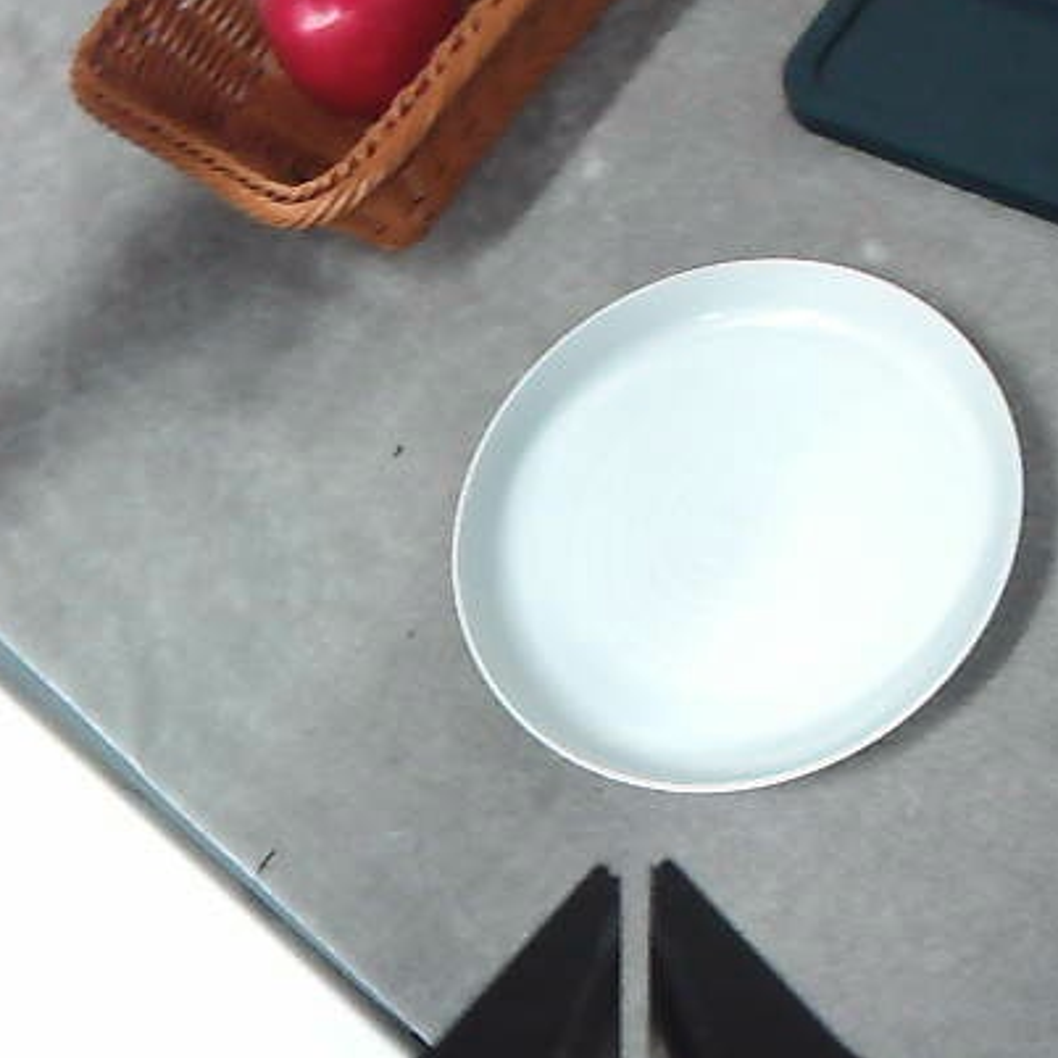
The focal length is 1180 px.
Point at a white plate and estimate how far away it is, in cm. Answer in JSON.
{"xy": [740, 514], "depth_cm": 39.1}
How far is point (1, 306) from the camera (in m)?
0.563
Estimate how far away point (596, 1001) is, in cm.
9.6
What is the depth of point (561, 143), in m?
0.481
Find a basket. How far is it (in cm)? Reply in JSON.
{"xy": [177, 69], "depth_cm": 53.2}
